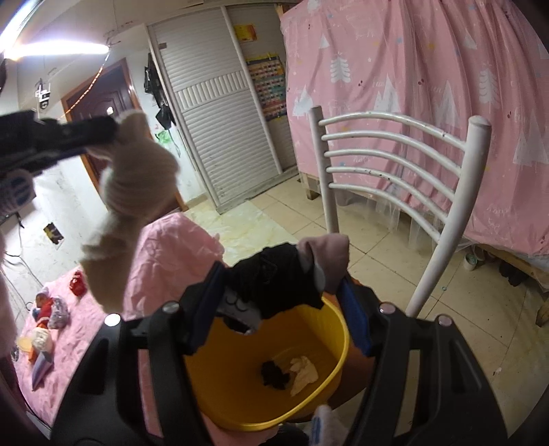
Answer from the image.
Q1. Give me the depth of pixel (356, 161).
A. 64.0 inches
B. 93.7 inches
C. 43.7 inches
A1. C

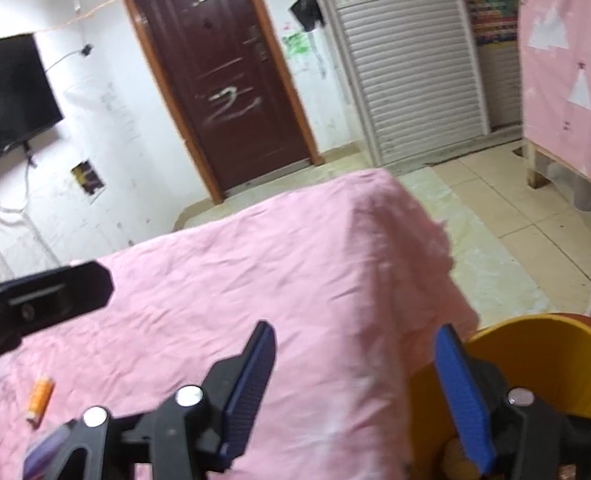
Q2. Give me the depth of pixel (537, 463).
A. 2.9 inches
B. 1.7 inches
A2. B

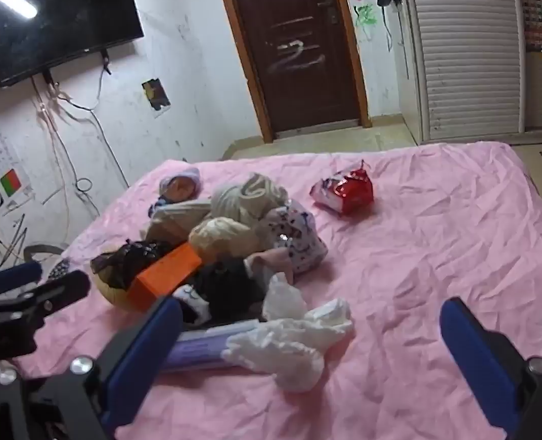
Q3. Give me the depth of pixel (183, 386).
A. 7.1 inches
B. 4.9 inches
C. 10.3 inches
A3. A

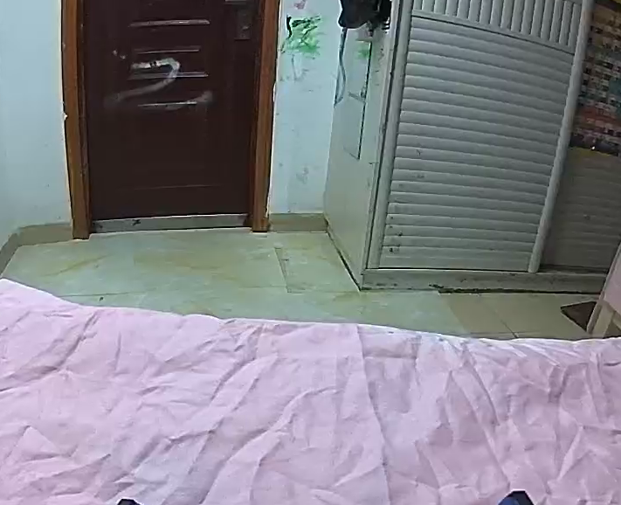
Q4. Give me the depth of pixel (209, 92).
A. 157.3 inches
B. 280.2 inches
C. 88.4 inches
A4. C

